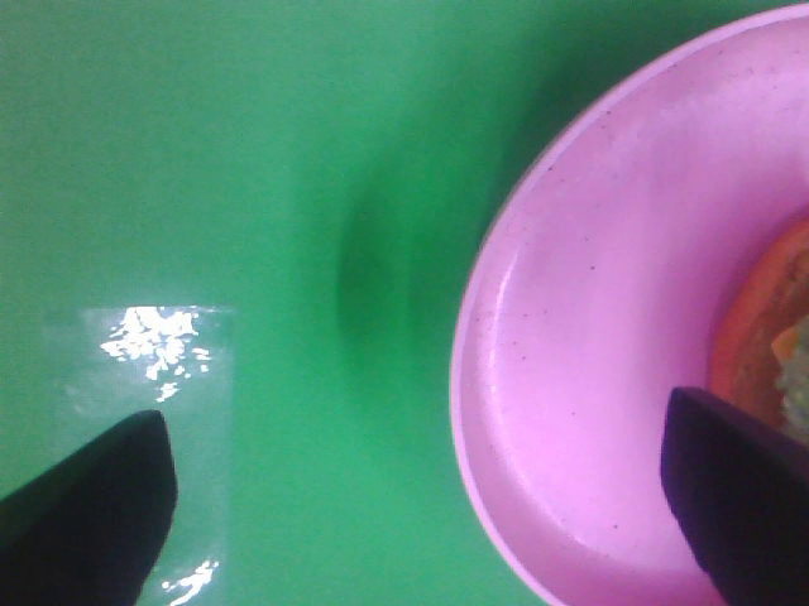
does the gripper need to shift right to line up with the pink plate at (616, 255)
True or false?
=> True
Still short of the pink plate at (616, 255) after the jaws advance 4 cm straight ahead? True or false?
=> True
